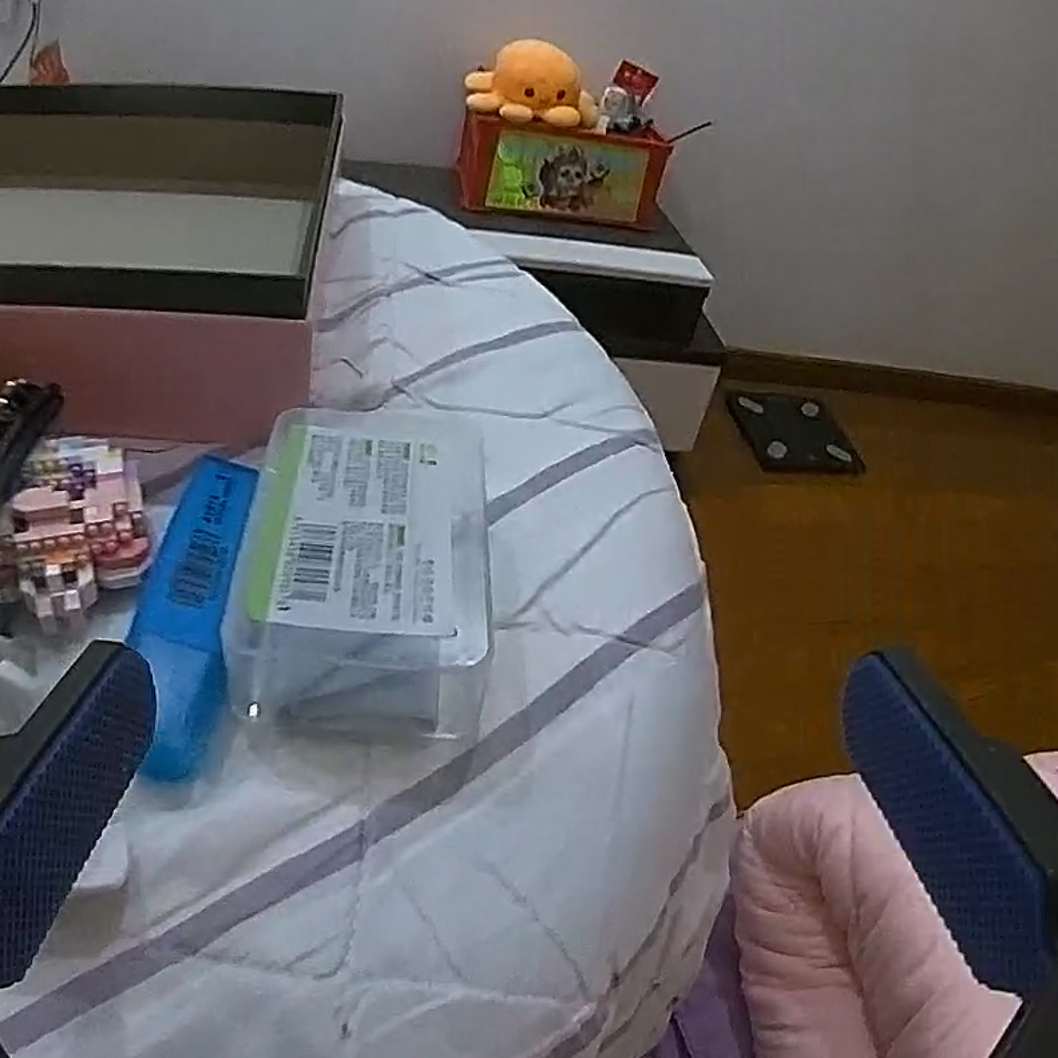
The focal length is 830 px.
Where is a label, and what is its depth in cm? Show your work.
Location: (363, 555)
Opposite edges: (284, 525), (450, 542)
Apparent span = √((450 − 284)² + (542 − 525)²) = 167 px
Real span ≈ 4.0 cm
Distance = focal length × real span ÷ apparent span = 830 × 4.0 ÷ 167 = 19.9 cm
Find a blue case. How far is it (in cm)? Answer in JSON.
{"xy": [185, 591], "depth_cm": 19.0}
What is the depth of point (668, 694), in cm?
20.7
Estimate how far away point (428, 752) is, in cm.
17.7
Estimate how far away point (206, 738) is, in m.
0.167
